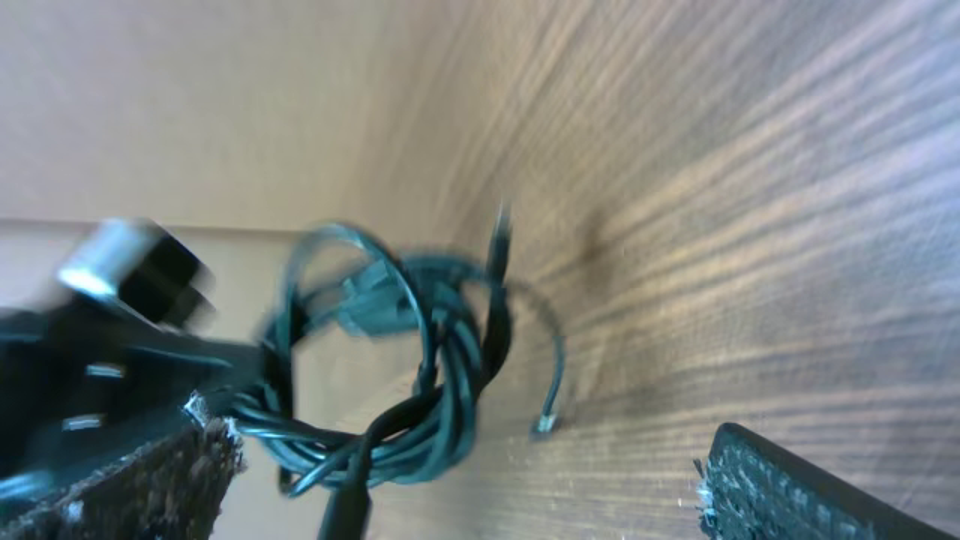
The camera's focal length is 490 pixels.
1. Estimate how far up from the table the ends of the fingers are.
107 mm
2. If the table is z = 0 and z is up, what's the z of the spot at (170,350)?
173 mm
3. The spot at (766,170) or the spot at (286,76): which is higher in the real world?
the spot at (286,76)
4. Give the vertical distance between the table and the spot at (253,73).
132 mm
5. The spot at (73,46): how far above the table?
303 mm
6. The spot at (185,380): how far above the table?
168 mm
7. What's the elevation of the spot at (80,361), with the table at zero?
205 mm
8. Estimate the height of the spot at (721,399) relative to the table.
0 mm
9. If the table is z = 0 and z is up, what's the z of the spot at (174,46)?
211 mm
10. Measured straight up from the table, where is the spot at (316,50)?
65 mm
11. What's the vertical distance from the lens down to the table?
147 mm
